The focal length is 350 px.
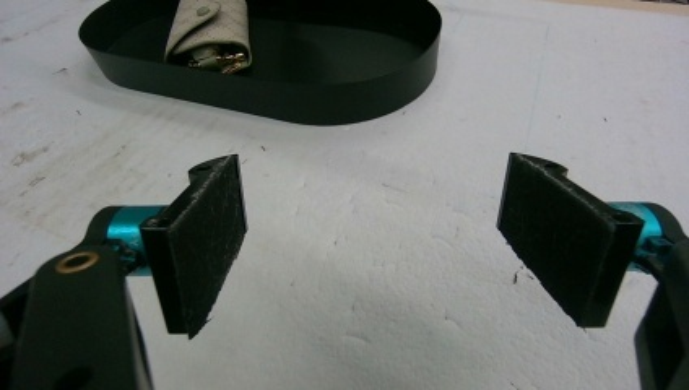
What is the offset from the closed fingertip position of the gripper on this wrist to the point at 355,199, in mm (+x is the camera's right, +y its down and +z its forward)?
(-3, -4, 70)

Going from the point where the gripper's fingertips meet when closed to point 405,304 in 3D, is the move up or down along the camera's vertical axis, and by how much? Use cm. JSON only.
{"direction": "down", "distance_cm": 3.8}

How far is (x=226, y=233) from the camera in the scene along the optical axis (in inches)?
3.81

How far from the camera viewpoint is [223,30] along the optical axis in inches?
10.37

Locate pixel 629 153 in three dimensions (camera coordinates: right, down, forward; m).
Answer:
(0.155, -0.022, 0.190)

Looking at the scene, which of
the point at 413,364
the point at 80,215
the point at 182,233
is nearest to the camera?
the point at 182,233

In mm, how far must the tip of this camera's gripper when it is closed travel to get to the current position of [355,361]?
59

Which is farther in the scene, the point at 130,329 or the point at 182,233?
the point at 182,233

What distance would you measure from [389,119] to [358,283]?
0.115 m

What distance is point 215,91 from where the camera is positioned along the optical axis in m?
0.235

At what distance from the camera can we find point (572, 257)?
79 mm

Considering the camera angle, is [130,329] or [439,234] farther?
[439,234]

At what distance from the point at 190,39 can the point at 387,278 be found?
0.223 m

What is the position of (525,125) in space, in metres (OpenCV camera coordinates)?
(0.109, -0.041, 0.211)

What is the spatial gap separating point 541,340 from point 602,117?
15.3cm

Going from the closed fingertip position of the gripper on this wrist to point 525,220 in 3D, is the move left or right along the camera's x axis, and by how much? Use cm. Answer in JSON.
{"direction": "right", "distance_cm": 4.1}

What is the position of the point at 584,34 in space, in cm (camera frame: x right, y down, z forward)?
(19.2, -12.7, 27.9)

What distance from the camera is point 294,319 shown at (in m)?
0.143

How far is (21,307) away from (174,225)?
2.9cm

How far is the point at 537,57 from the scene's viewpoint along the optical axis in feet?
0.859

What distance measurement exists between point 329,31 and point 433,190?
19.7cm

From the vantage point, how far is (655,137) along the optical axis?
0.197m

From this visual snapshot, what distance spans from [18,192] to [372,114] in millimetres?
215

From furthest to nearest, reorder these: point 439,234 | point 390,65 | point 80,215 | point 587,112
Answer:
point 390,65, point 587,112, point 80,215, point 439,234

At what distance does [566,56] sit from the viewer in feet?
0.853

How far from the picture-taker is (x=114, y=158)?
0.219 meters
